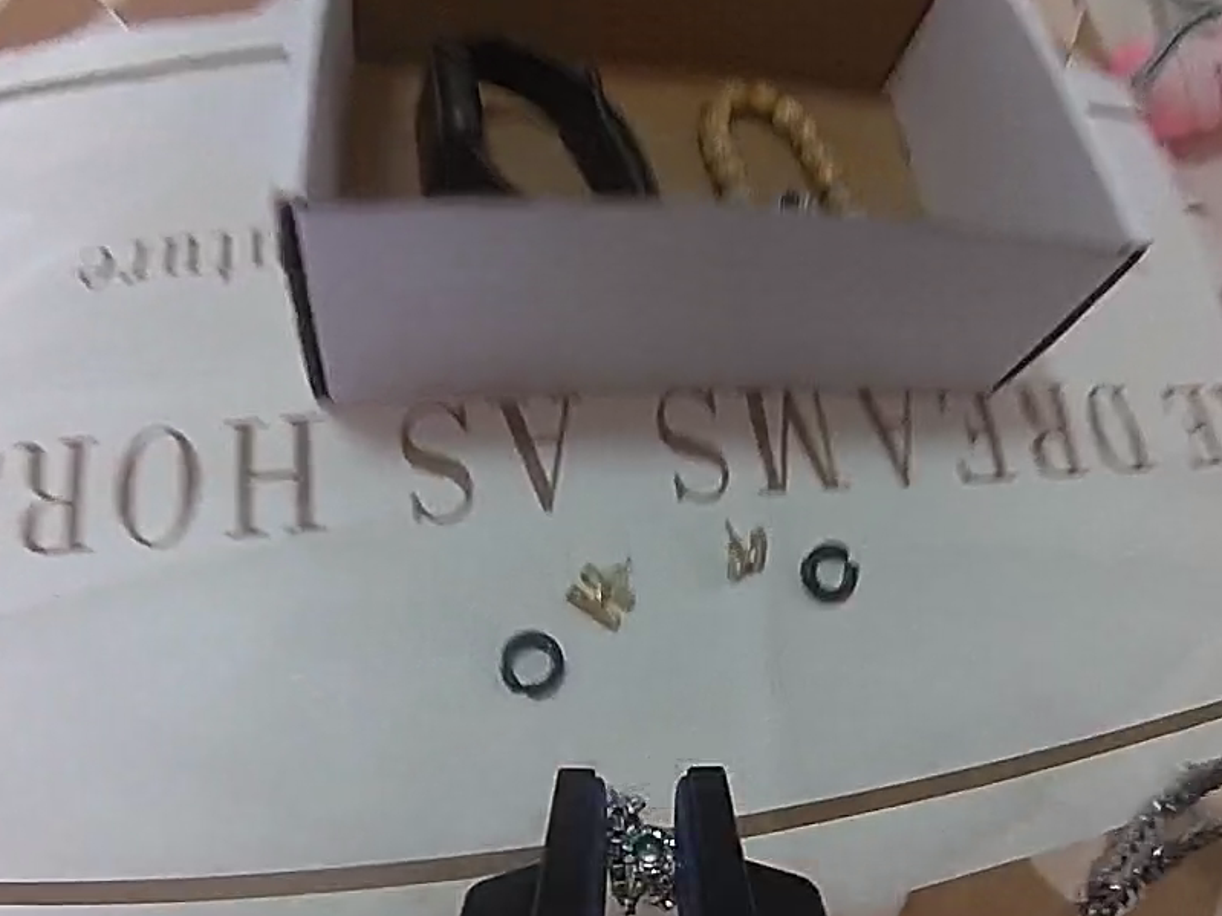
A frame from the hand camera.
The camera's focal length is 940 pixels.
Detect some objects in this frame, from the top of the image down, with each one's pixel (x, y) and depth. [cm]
black wristband: [456, 159], 20.4 cm
gold earring: [606, 597], 20.3 cm

